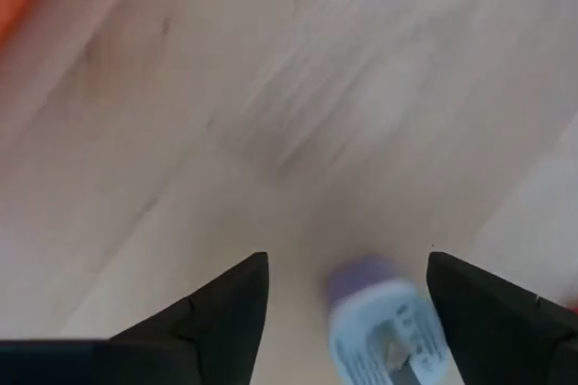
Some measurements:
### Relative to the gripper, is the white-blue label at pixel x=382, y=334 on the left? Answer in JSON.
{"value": false}

